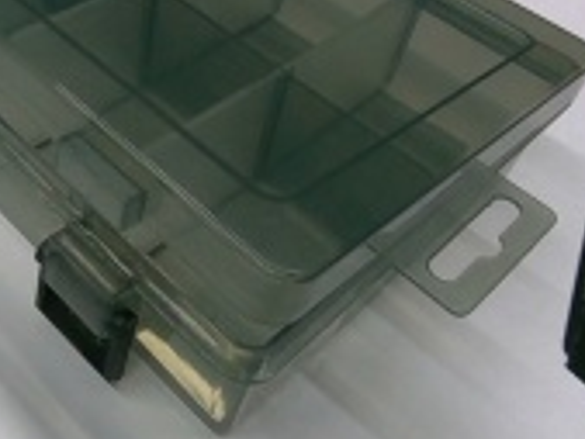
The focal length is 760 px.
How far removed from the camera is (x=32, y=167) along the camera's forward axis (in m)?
0.15

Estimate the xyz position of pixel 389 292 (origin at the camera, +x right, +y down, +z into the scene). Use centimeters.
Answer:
(2.4, 1.8, 20.4)

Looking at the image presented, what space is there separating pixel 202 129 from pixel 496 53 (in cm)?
9.5

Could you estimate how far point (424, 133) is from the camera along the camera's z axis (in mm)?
171

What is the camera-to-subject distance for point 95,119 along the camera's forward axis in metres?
0.14

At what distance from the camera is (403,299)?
8.02 inches

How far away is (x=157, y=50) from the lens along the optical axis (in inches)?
8.48

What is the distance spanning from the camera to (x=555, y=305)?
21.4cm

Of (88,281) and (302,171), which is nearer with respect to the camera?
(88,281)

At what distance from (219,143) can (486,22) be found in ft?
0.28

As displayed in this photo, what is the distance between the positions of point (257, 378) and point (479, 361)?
0.07m

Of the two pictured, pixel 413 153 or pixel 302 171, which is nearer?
pixel 413 153

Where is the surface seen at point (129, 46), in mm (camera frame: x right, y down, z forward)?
(-46, -50, 209)

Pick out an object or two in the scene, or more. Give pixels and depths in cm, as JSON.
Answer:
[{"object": "latch", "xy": [88, 312], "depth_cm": 15.2}]

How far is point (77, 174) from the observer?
0.473 feet

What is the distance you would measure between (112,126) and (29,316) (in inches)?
2.54

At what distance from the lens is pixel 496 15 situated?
21.7cm

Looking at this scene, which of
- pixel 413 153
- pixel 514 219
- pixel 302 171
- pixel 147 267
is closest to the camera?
pixel 147 267
